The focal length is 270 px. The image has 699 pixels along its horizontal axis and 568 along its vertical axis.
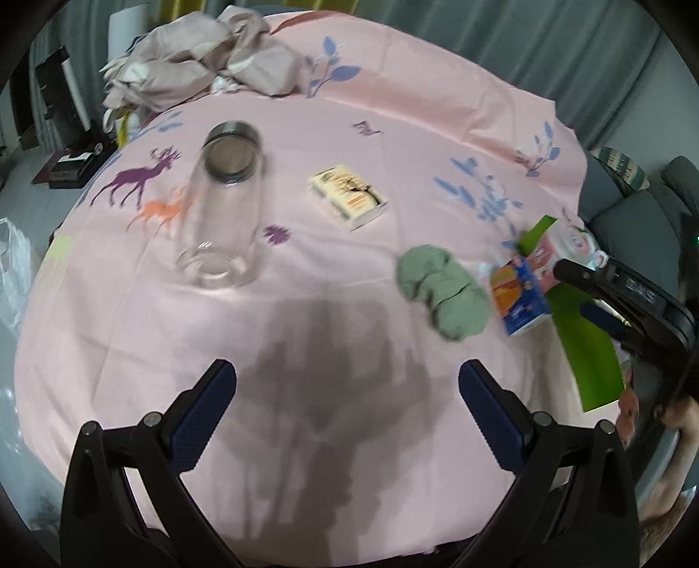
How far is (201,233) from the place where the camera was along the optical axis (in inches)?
8.32

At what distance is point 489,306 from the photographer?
26.2cm

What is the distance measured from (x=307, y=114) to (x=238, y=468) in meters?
0.470

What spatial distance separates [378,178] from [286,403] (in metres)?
0.283

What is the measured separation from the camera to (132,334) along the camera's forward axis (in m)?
0.147

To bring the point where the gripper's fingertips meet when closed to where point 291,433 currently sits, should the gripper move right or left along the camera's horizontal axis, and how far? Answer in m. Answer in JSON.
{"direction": "left", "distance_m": 0.038}

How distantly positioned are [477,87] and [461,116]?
95mm

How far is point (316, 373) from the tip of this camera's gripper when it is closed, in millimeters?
61

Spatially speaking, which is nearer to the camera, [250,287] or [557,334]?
[250,287]

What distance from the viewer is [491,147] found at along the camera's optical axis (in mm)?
533

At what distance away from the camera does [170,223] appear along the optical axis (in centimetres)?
20.5

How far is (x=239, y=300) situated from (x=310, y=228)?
0.326 feet

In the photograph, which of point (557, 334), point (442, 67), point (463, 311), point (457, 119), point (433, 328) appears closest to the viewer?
point (463, 311)

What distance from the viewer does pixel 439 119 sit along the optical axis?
503mm

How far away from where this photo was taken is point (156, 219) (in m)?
0.201

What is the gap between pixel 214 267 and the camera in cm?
17.3

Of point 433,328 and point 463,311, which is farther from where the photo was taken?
point 433,328

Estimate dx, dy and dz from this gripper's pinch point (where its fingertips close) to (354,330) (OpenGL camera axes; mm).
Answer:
(3, 0, -76)

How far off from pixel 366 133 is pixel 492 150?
1.219 ft

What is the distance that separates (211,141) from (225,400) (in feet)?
0.771

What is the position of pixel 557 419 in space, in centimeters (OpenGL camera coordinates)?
(23.3, -15.0, -20.5)

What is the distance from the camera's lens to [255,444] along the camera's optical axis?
14.2cm

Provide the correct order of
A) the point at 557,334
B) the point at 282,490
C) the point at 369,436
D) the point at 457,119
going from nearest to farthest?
the point at 282,490 → the point at 369,436 → the point at 557,334 → the point at 457,119

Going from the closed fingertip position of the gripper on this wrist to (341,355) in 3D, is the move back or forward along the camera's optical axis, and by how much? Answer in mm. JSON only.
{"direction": "forward", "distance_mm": 62}

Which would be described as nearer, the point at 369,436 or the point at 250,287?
the point at 369,436

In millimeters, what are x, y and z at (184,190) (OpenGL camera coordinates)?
(-173, 99, -229)

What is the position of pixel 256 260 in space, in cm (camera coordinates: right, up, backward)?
(-7.9, 2.1, -21.6)
